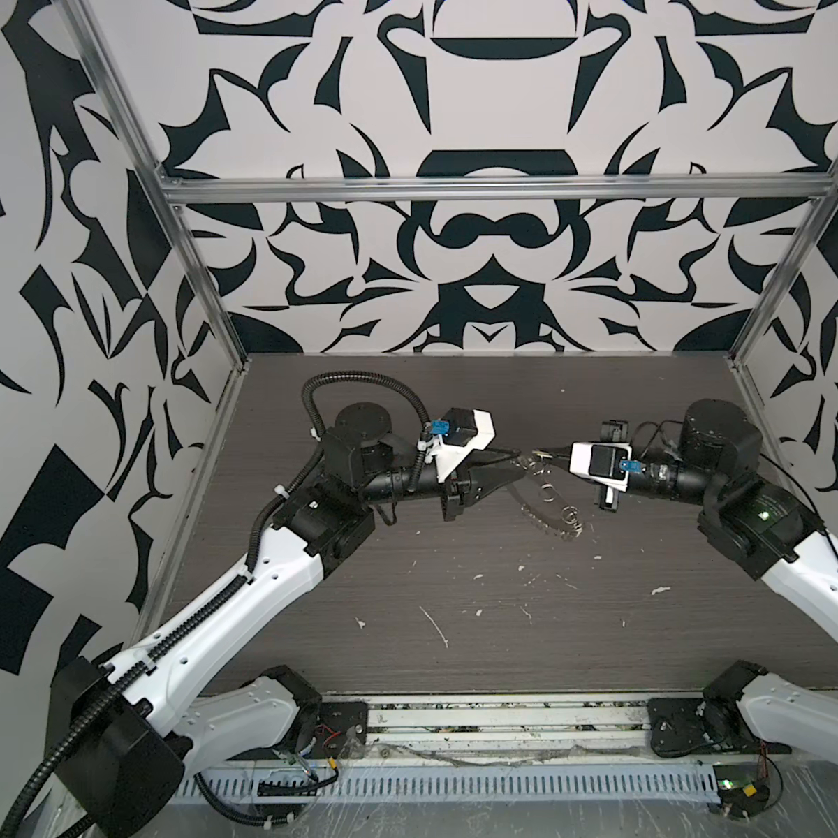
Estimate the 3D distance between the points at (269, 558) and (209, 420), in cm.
79.3
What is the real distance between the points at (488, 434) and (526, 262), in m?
0.651
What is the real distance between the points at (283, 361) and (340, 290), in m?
0.238
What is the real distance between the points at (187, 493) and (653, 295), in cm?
105.7
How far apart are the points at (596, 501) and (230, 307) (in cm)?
92.3
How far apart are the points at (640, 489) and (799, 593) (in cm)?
16.6
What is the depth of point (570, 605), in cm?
87.8
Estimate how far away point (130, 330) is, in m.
0.883
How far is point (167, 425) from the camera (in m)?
1.001
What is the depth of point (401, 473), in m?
0.583
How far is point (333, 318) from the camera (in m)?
1.185
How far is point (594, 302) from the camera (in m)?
1.167
